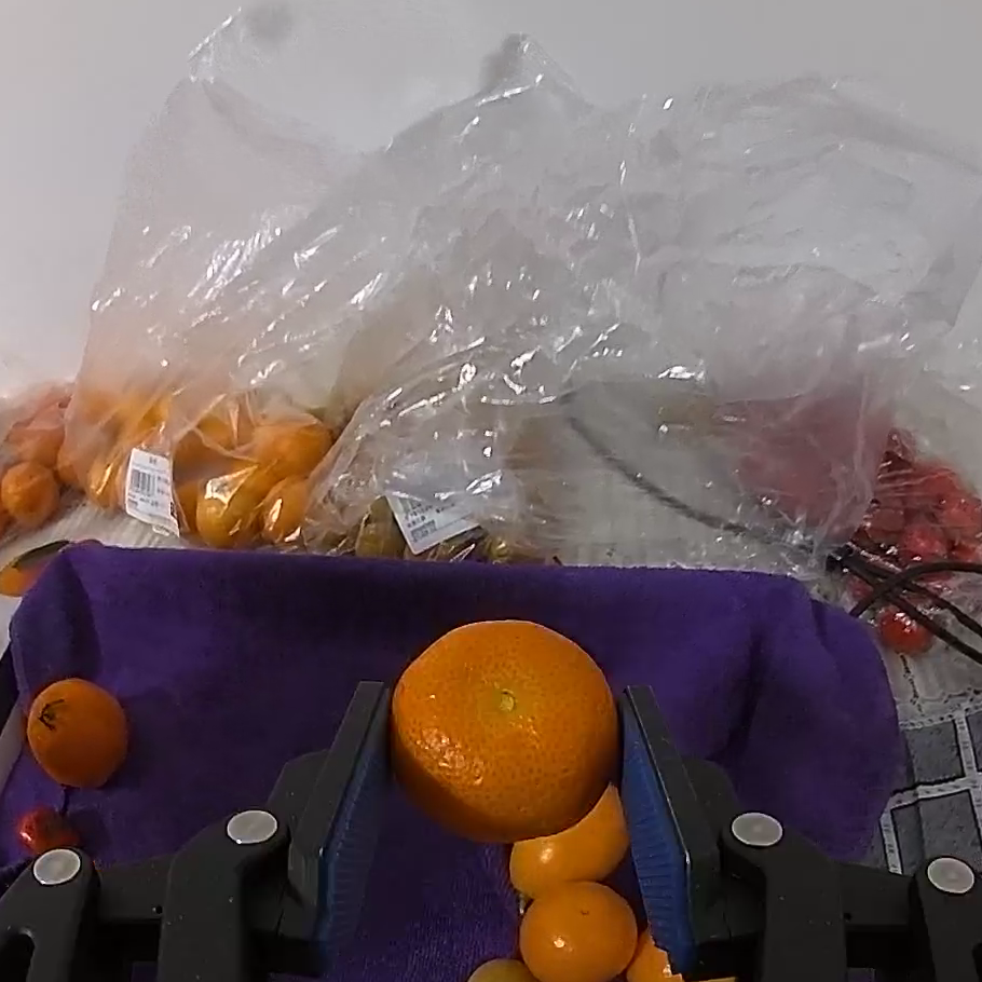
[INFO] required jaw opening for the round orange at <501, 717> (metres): 0.037
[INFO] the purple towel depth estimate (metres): 0.256
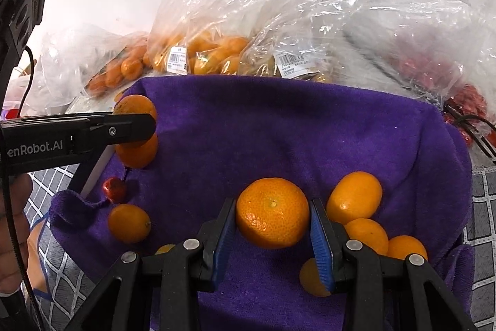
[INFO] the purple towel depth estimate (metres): 0.189
